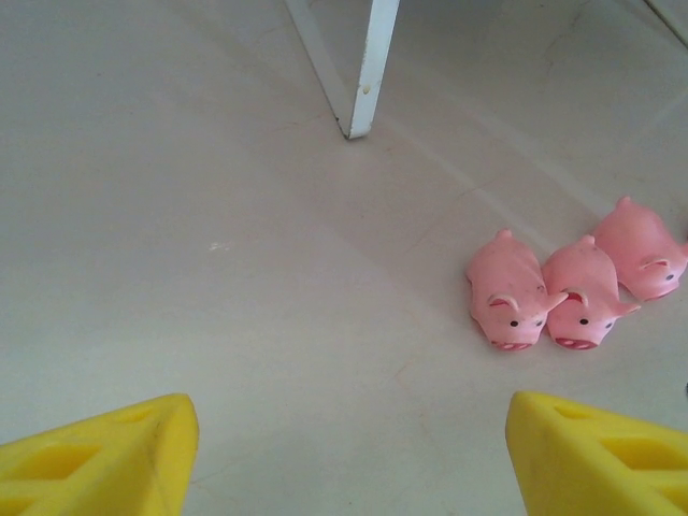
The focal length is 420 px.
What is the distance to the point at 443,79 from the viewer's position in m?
0.26

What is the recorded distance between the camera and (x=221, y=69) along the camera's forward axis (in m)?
0.23

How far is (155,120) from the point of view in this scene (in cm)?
21.3

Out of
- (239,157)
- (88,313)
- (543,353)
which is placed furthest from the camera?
(239,157)

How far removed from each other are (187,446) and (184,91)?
0.633ft

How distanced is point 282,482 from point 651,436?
0.12 m

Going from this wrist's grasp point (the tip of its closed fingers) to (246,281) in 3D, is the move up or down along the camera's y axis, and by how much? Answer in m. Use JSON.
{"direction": "up", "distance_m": 0.025}

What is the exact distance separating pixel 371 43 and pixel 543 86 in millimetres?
152

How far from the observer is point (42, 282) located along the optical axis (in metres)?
0.17

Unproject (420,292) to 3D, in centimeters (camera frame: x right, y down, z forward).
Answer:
(3.5, 1.6, 19.3)

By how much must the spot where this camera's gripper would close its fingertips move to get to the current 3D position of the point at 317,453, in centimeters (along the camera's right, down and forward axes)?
(-1.2, 3.8, 6.4)

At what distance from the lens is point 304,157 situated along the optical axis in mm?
216

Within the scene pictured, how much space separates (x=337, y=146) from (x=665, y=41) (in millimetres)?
276

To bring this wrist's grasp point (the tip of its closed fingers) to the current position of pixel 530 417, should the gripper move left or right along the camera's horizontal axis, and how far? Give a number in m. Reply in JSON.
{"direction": "right", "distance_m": 0.035}

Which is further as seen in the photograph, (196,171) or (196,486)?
(196,171)

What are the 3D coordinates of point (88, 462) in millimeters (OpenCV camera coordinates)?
(-39, 31, 64)

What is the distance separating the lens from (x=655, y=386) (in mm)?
189

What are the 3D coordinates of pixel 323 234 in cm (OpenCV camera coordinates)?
(-1.0, -1.1, 19.8)

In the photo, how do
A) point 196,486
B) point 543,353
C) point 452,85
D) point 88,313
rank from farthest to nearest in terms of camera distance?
point 452,85
point 543,353
point 88,313
point 196,486

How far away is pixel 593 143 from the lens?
25.2 centimetres

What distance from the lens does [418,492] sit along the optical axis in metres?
0.16

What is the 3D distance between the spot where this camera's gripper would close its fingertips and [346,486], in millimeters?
78

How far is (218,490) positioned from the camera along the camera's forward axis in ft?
0.48

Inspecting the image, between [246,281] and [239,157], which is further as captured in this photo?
[239,157]

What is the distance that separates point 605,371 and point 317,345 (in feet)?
0.43

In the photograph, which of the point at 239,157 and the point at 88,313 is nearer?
the point at 88,313
